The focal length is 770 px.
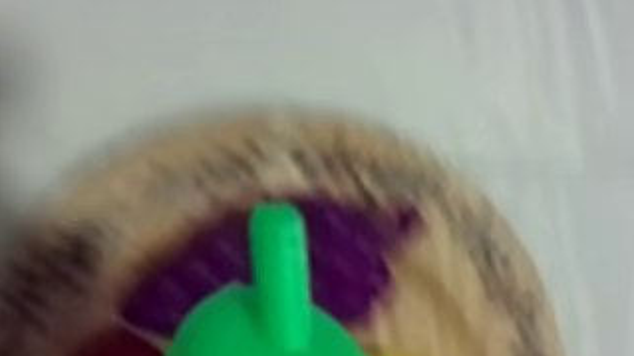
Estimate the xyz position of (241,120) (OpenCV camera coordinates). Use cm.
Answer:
(-3.5, -2.7, 36.1)

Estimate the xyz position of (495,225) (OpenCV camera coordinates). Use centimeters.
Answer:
(9.6, 2.5, 40.7)

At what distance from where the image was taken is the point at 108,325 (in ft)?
1.070

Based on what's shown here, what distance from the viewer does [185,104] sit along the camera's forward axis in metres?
0.366

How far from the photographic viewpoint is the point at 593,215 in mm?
447

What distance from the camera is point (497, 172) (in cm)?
42.4

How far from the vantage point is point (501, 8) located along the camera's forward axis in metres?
0.436

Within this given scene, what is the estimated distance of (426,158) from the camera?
1.313 ft

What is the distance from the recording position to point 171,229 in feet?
1.139

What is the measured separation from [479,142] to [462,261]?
0.069 meters

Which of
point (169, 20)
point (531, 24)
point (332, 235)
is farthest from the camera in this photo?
point (531, 24)

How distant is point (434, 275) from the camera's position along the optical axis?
394mm

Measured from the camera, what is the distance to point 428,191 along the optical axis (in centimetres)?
39.5

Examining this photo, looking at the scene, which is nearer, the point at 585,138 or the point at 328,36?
the point at 328,36

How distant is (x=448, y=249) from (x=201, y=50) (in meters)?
0.161

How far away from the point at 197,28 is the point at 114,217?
0.337 feet

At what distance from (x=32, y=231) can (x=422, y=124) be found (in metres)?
0.207

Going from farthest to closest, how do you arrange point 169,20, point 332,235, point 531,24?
1. point 531,24
2. point 169,20
3. point 332,235

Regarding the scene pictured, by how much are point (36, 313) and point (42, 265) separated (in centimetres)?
2.2

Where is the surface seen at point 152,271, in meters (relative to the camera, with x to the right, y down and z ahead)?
(-0.075, 0.042, 0.342)

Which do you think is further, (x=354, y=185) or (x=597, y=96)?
(x=597, y=96)

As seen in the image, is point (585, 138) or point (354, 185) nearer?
point (354, 185)

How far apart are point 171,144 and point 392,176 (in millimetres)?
113
